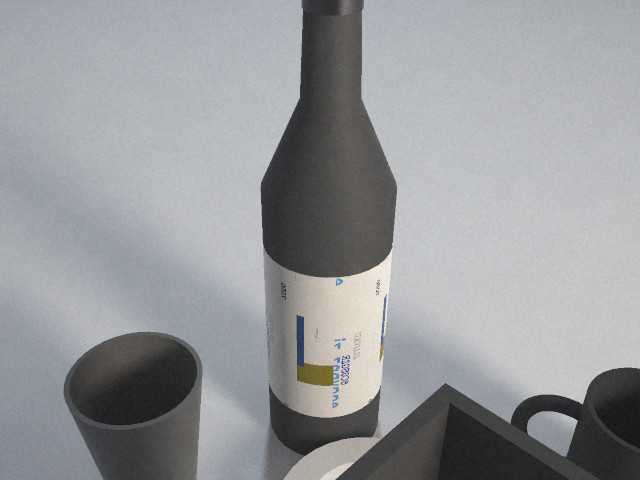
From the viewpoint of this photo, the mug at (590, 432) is 39.2cm away.
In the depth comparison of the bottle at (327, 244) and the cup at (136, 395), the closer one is the bottle.
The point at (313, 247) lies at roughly 37.0cm from the camera.
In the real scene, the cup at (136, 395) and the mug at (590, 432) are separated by 27.2cm, point to point.
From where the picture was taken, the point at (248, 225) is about 69.8cm away.
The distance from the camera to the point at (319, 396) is 43.1cm.
